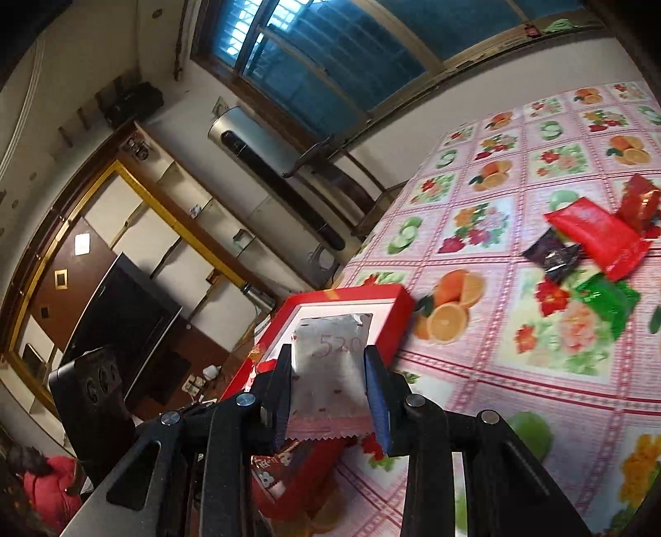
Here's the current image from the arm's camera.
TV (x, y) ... x=120, y=305
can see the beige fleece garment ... No.
